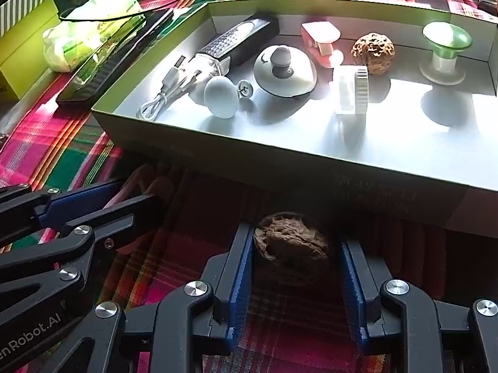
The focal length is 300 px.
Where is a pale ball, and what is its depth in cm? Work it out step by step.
Location: (221, 97)
Edge pixels: (221, 76), (221, 118)
Size in pixels = 118 - 76 = 42 px
Actual size ≈ 2.5 cm
Distance = focal length · actual size / size in pixels = 300 · 2.5 / 42 = 17.9 cm
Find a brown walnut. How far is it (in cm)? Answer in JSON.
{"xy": [292, 255], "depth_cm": 10.2}
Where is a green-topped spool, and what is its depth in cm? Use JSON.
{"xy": [445, 50], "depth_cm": 16.6}
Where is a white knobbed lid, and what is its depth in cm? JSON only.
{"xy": [285, 70], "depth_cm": 17.8}
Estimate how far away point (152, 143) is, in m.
0.155
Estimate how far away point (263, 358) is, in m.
0.099
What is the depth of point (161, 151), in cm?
15.9
